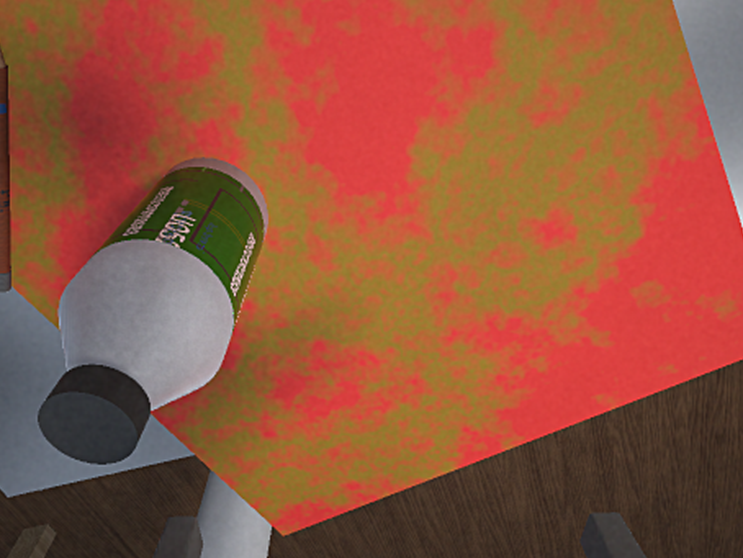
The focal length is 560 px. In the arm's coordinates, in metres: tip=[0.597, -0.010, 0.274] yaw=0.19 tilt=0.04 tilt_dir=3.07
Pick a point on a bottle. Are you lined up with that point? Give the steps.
Bottle: at (154, 308)
Spot straight below the gripper: (373, 196)
Error right in the image ≈ -0.076 m
Error up in the image ≈ 0.012 m (measured parallel to the ground, though from here the point appears below the landing spot)
Image right, in the arm's axes = (cos(yaw), sin(yaw)) = (cos(0.19), sin(0.19)) = (0.982, 0.189)
Image up, in the arm's axes = (-sin(yaw), cos(yaw)) = (-0.189, 0.982)
Move = error right × image right + error up × image up = -0.076 × (0.982, 0.189) + 0.012 × (-0.189, 0.982) = (-0.077, -0.003) m
Goal = tip + move = (0.597, -0.010) + (-0.077, -0.003) = (0.520, -0.013) m
Length of the move = √((-0.077)² + (-0.003)²) = 0.077 m
Lined up (within 0.02 m)? 0.077 ≥ 0.02, so no
